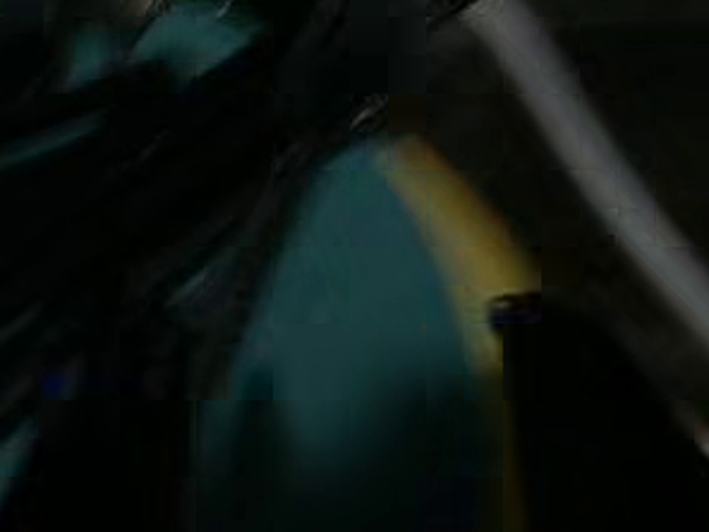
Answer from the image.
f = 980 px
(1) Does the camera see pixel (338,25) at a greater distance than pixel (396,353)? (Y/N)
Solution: Y.
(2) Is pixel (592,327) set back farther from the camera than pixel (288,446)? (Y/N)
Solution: N.
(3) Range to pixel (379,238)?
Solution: Approx. 179 mm.
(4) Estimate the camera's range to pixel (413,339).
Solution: Approx. 168 mm.
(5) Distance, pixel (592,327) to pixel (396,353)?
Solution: Approx. 64 mm.
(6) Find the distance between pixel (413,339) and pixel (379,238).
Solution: Approx. 21 mm.
